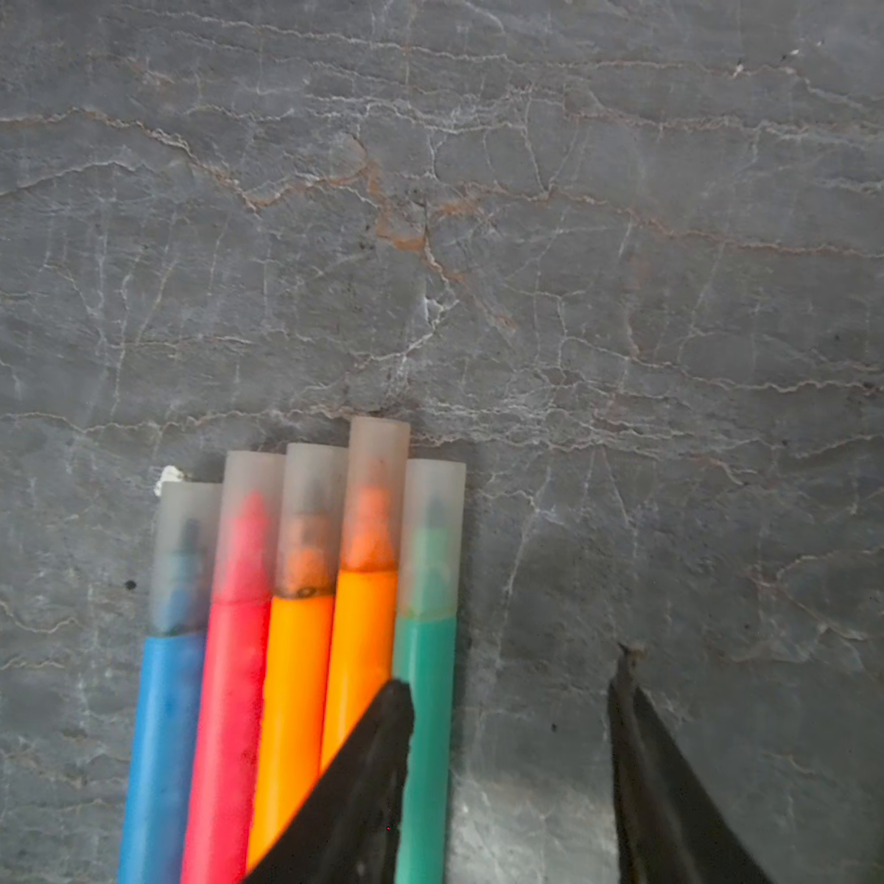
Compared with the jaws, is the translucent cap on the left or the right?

left

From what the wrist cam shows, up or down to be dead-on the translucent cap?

up

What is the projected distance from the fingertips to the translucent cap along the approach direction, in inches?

1.6 inches

